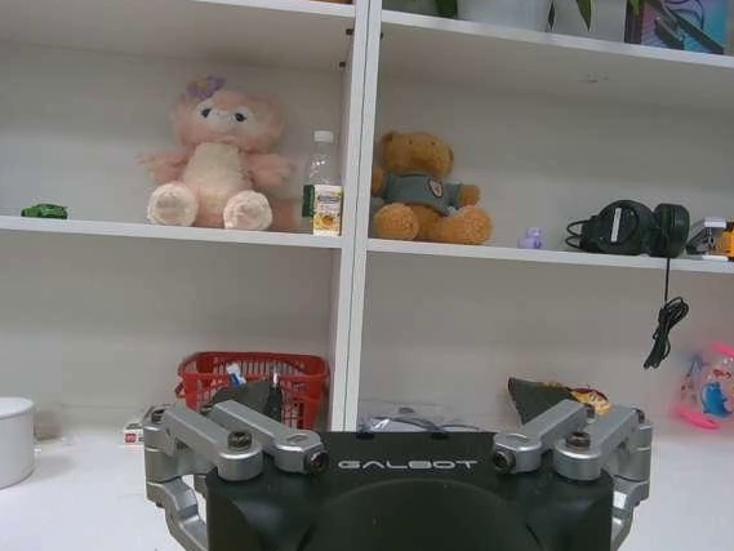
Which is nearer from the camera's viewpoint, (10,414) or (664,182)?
(10,414)

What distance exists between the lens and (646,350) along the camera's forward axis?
109.2 centimetres

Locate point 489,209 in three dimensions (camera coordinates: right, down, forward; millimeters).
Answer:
(250, -134, 1032)

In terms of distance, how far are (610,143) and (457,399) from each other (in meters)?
0.627

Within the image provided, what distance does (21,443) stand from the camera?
0.645 metres

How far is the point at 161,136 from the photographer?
94.2cm

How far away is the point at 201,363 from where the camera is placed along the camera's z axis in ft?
3.084

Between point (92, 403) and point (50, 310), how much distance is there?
19.1 centimetres

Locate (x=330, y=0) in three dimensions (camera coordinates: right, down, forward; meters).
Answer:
(-0.058, -0.443, 0.806)

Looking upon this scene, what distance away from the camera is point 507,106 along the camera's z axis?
1024mm

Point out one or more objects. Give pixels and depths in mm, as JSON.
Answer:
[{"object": "car", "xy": [44, 212], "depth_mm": 749}]

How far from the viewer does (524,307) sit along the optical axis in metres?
1.053

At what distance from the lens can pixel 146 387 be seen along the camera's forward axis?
3.156ft

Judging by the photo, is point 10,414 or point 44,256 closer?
point 10,414

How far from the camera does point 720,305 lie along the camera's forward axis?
1109mm

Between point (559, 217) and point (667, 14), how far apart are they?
402 millimetres

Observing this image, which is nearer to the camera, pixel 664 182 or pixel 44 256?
pixel 44 256

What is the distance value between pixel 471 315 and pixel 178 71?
2.429ft
